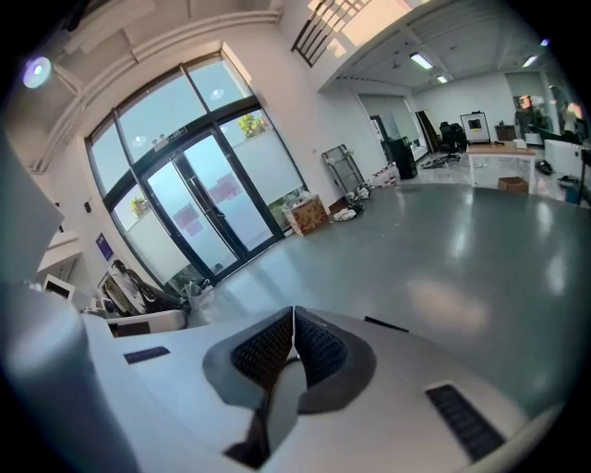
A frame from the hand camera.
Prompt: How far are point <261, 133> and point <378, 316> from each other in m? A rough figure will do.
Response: 3.0 m

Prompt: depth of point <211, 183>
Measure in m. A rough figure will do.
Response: 2.0 m

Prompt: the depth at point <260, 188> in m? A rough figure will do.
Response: 2.4 m

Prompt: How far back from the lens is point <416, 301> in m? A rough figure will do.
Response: 0.6 m

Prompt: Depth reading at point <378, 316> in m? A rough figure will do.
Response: 0.7 m

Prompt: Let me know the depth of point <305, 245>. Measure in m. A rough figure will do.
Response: 2.0 m

